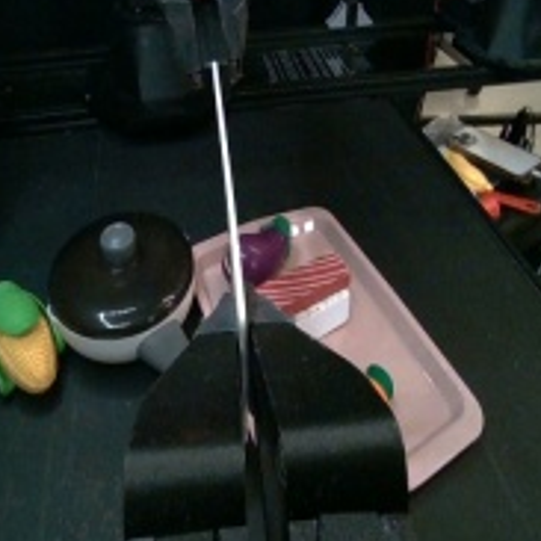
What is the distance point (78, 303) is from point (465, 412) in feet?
0.906

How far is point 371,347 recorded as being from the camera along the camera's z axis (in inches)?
14.51

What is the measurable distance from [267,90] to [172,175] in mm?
188

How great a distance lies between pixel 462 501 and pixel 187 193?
33.0 centimetres

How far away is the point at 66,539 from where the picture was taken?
26.5 centimetres

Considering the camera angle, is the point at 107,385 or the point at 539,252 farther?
the point at 539,252

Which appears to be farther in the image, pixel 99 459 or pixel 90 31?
pixel 90 31

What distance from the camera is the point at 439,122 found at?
969mm

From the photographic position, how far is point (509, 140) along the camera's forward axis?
91.1 centimetres

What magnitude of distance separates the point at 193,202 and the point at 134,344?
0.610ft

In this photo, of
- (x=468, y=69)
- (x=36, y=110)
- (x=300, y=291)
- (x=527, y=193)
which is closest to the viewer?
(x=300, y=291)

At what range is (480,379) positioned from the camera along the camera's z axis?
1.172 ft

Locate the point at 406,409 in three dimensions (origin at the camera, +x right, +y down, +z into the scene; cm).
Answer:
(9.4, 7.2, 33.6)

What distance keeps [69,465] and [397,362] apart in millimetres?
241

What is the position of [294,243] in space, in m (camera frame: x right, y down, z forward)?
(0.022, -0.019, 0.442)

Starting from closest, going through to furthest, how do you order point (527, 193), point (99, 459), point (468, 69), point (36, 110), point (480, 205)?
point (99, 459), point (480, 205), point (36, 110), point (468, 69), point (527, 193)

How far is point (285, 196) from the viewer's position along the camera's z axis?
0.495 m

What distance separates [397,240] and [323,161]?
0.129 m

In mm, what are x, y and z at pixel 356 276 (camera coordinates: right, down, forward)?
(75, 3, 418)

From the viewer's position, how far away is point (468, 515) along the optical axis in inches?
11.54

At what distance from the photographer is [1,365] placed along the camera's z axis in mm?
313

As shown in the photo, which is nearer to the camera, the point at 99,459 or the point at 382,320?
the point at 99,459

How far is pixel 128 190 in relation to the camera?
1.613 ft
